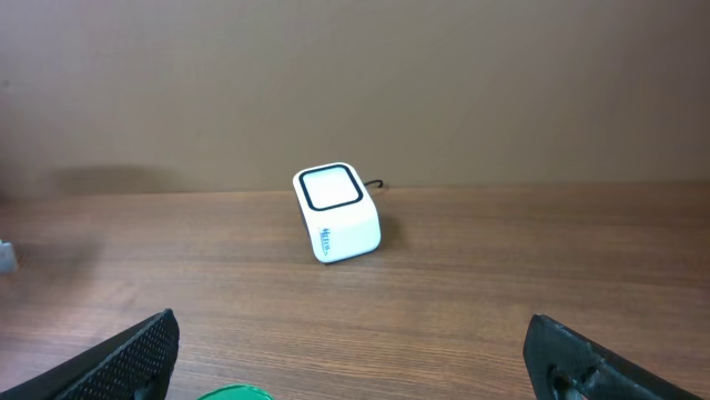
Please tell me the depth of pixel <101, 291> as seen from the camera. [metres] Roughly is fine. Answer in a sentence.
That's 0.45 meters.
I need to know which of pixel <357, 336> and pixel <249, 111> is farther from the camera. Answer in a sentence.
I'd go with pixel <249, 111>.
between pixel <140, 263> and pixel <103, 146> which is further from camera
Tell me briefly.
Looks like pixel <103, 146>.
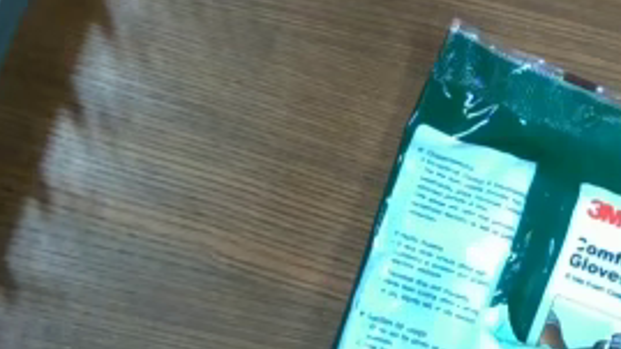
Please tell me the depth of pixel <287, 128> as seen from the camera. [metres] Roughly is fine. Answer in a sentence.
That's 0.31 meters.
